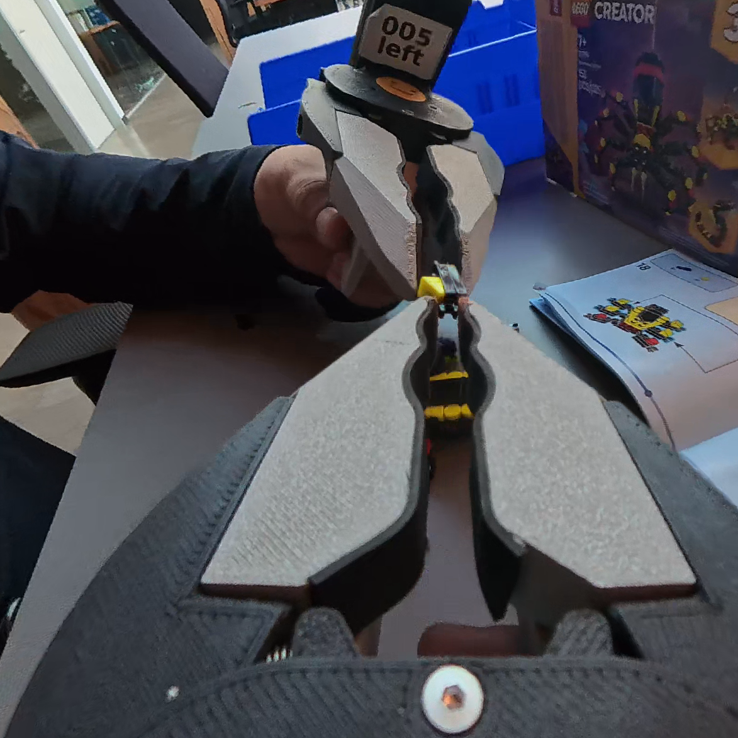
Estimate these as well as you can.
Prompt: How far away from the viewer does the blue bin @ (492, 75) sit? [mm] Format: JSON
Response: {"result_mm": 380}

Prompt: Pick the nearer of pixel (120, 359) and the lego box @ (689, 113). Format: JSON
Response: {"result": "lego box @ (689, 113)"}

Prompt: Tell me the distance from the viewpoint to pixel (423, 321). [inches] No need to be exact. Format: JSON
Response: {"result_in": 5}

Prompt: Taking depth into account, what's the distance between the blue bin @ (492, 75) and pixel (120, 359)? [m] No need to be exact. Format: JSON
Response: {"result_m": 0.35}

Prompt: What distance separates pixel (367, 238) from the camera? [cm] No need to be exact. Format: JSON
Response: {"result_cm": 17}

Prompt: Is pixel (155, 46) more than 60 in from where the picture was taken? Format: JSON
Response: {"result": false}

